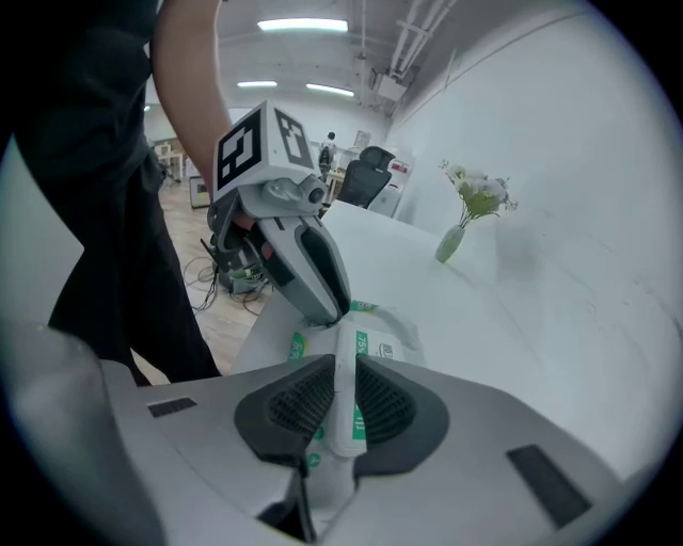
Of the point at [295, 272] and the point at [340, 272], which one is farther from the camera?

the point at [340, 272]

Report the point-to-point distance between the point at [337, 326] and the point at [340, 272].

0.056 m

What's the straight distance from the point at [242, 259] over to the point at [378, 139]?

5.964 m

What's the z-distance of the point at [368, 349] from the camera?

0.148 m

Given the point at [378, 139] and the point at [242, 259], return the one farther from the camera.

the point at [378, 139]

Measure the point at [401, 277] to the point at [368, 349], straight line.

0.247 m

